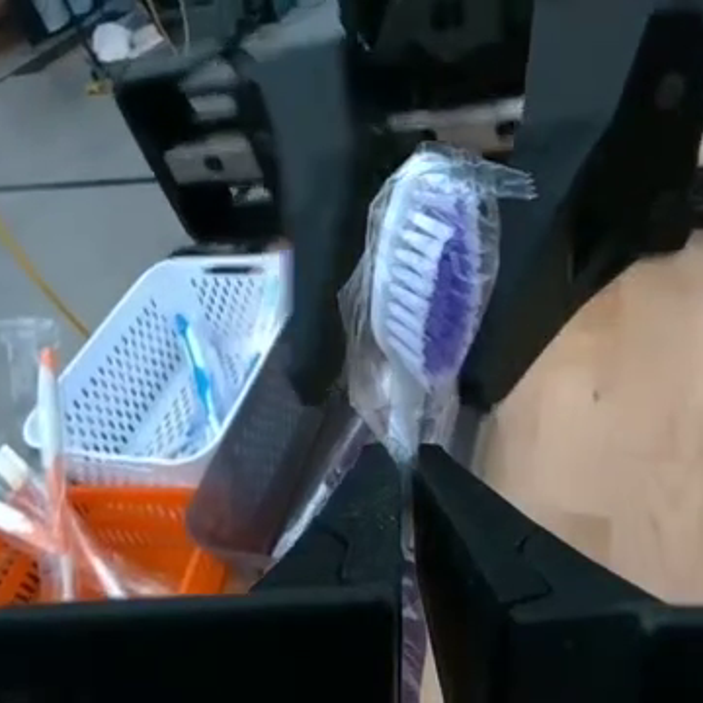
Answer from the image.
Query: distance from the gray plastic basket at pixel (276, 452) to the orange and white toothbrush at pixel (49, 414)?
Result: about 5.4 inches
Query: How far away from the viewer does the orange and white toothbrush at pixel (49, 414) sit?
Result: about 13.9 inches
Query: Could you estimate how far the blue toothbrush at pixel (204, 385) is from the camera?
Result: about 17.7 inches
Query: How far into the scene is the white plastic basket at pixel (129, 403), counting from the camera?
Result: about 19.0 inches
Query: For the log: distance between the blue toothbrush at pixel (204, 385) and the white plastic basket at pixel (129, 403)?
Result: about 2.9 inches
